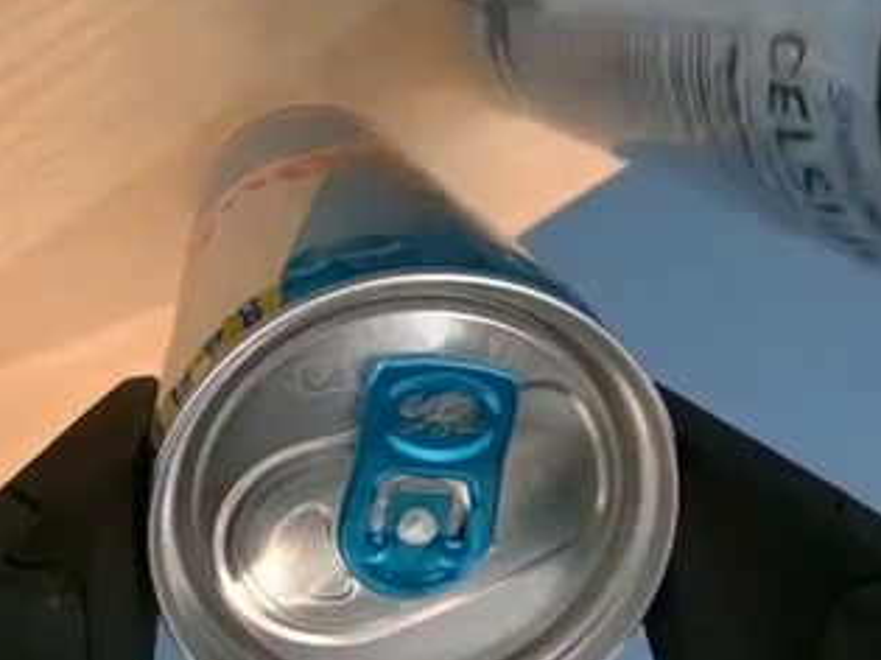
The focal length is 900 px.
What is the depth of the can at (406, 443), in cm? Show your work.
Real size ≈ 4.9 cm
Opposite edges: (169, 393), (675, 501)
Size in pixels = √((675 - 169)² + (501 - 393)²) = 517 px
Depth = focal length · real size / size in pixels = 900 · 4.9 / 517 = 8.5 cm
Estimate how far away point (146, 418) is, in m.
0.091
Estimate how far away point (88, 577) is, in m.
0.066
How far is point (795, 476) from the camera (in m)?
0.080
